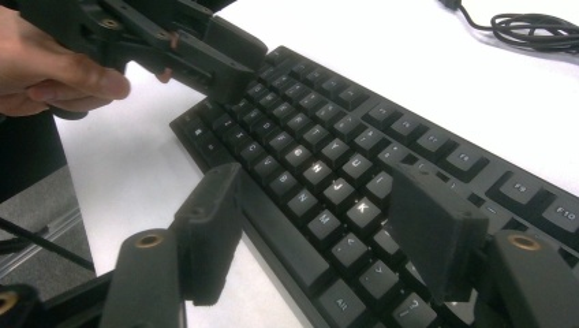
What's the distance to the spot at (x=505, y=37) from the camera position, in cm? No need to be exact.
That's 23 cm.
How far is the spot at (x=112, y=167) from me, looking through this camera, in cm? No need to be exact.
Maybe 26 cm.
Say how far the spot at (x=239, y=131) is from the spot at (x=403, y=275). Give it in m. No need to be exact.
Looks like 0.14 m.
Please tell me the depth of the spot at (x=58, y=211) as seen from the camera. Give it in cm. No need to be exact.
Maybe 116 cm.
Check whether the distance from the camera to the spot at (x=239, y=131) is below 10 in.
Yes.
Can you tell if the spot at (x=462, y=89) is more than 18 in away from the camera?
No.
